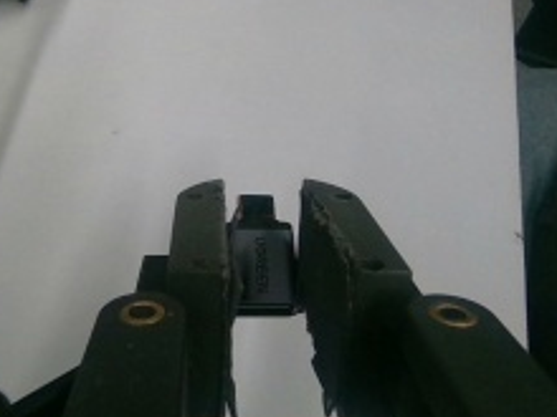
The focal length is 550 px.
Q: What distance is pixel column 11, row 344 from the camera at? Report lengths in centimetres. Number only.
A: 13.5
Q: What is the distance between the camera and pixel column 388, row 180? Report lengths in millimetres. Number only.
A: 177
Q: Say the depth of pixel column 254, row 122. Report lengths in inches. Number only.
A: 6.8
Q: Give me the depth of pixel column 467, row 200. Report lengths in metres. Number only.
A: 0.181
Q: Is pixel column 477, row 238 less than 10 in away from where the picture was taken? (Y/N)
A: Y.
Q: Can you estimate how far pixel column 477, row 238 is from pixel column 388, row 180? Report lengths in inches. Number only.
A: 1.3
